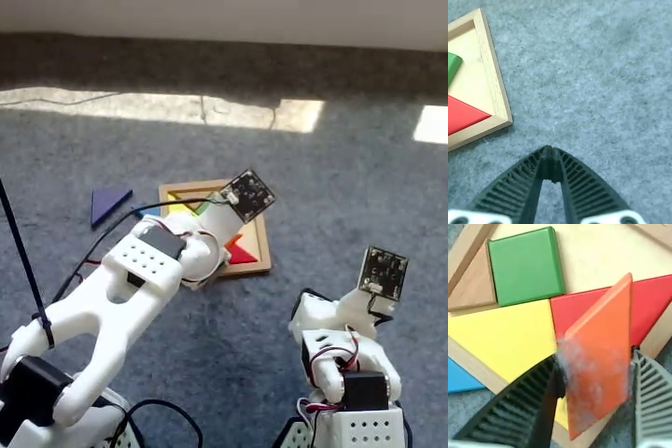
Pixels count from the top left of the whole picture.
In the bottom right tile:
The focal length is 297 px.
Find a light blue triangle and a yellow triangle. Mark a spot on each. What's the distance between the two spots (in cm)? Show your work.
Light blue triangle: pixel (448, 375), depth ≈ 16.3 cm
Yellow triangle: pixel (499, 336), depth ≈ 15.5 cm
Difference across the image ≈ 3.7 cm
Depth difference = 16.3 − 15.5 = 0.8 cm
Straight-line distance = √(difference across the image² + depth difference²) = √(3.7² + 0.8²) = 3.8 cm
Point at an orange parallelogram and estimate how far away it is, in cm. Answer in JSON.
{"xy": [599, 350], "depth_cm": 10.9}
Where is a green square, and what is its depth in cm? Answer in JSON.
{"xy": [526, 263], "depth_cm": 15.1}
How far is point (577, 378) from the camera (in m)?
0.115
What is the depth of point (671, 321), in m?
0.137
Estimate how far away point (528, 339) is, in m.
0.152
